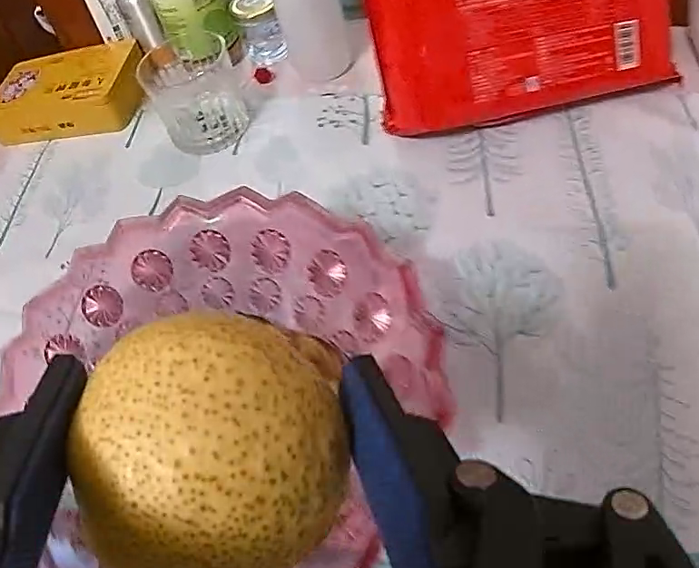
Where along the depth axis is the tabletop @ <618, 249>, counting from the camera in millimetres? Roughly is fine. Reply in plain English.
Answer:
The range from the camera to the tabletop @ <618, 249> is 379 mm.
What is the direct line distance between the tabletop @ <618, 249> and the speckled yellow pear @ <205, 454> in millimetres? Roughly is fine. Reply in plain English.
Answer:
Going straight from the tabletop @ <618, 249> to the speckled yellow pear @ <205, 454> covers 369 mm.
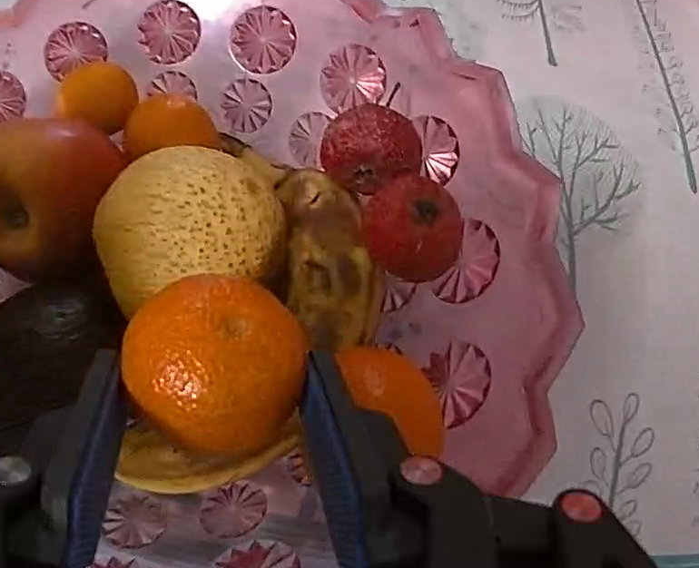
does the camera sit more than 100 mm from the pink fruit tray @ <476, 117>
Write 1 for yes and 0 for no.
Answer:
1
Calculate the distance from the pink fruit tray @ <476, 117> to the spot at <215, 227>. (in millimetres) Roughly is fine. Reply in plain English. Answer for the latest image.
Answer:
The straight-line distance between the pink fruit tray @ <476, 117> and the spot at <215, 227> is 100 mm.
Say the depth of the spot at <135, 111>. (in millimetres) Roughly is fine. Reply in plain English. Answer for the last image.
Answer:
The camera is separated from the spot at <135, 111> by 198 mm.
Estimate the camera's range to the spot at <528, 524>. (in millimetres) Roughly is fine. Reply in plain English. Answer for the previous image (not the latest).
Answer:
The photo places the spot at <528, 524> at a depth of 77 mm.
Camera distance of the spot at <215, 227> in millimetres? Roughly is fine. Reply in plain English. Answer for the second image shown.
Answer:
The distance between the camera and the spot at <215, 227> comes out to 153 mm.
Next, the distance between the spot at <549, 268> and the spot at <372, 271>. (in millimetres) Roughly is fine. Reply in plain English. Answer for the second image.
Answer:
The real-world distance between the spot at <549, 268> and the spot at <372, 271> is approximately 59 mm.
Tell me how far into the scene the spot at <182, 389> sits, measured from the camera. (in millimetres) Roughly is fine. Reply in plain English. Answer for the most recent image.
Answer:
The spot at <182, 389> sits 102 mm from the camera.
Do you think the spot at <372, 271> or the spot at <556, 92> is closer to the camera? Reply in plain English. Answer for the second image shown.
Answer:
Of the spot at <372, 271> and the spot at <556, 92>, the camera is closer to the spot at <372, 271>.
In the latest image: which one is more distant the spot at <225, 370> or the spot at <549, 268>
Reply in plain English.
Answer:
In terms of distance to the camera, between the spot at <225, 370> and the spot at <549, 268> the larger belongs to the spot at <549, 268>.
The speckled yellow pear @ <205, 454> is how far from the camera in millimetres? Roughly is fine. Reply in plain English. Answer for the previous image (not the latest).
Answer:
The speckled yellow pear @ <205, 454> appears at a camera distance of 91 mm.
